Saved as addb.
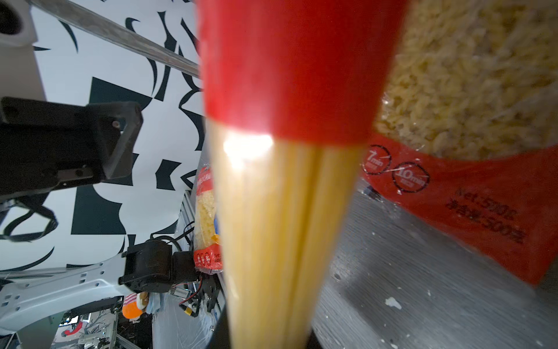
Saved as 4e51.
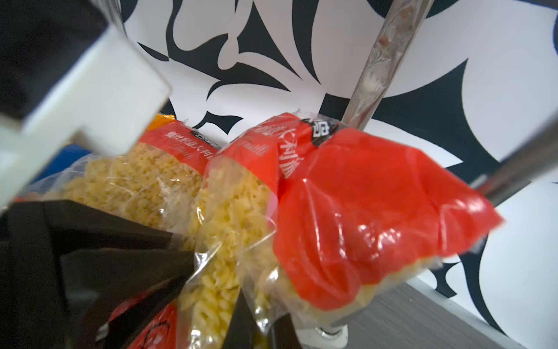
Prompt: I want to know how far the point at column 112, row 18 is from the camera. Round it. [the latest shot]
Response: 0.41 metres

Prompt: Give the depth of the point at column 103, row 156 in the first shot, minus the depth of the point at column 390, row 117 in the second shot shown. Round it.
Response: -0.06 metres

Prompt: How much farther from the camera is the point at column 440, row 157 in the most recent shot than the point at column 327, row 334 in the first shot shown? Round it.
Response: 0.04 metres

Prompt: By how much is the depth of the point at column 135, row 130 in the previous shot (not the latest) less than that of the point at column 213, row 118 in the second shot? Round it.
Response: 0.25 metres

